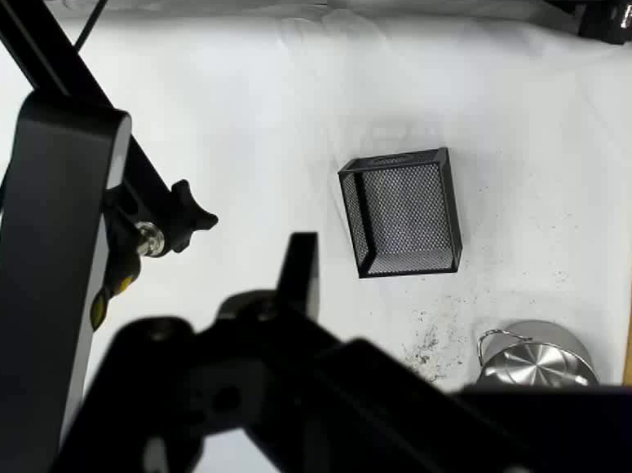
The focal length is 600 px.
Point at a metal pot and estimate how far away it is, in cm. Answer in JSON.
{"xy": [533, 353], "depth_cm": 61.3}
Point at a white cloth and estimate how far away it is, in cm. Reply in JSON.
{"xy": [276, 81], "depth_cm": 63.7}
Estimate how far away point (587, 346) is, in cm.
63.5
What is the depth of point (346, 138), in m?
0.635
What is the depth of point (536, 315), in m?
0.640
